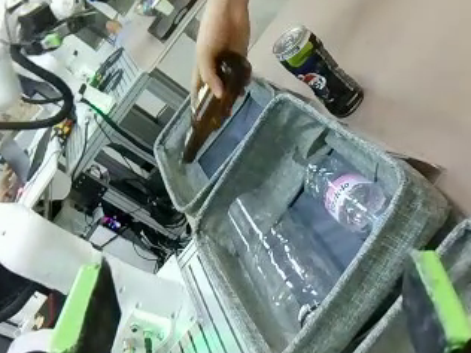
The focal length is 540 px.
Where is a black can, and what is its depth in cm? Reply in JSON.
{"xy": [298, 49], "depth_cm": 67.2}
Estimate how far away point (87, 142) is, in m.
2.337
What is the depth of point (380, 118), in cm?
66.4
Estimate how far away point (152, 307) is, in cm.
100.1
